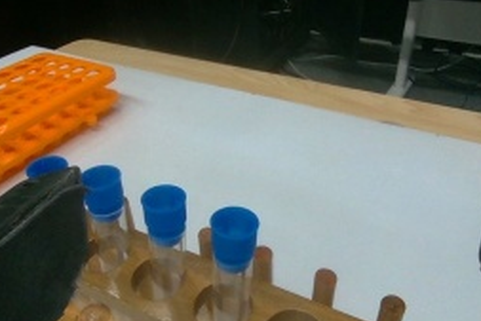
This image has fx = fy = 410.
physical length of the blue cap near (234, 223): 2.1 centimetres
gripper opening for the blue cap near (234, 223): 1.4 centimetres
measured depth of the blue cap near (234, 223): 14.4 centimetres
